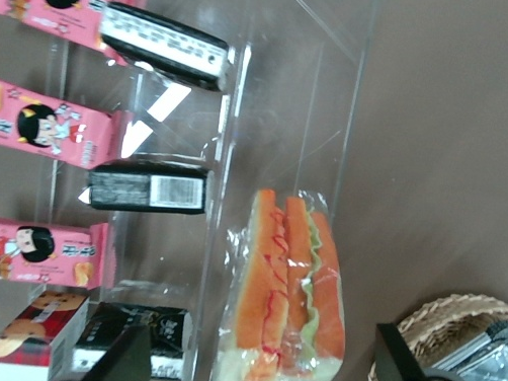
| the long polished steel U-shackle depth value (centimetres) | Can't see any long polished steel U-shackle |
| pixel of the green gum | Not in this picture |
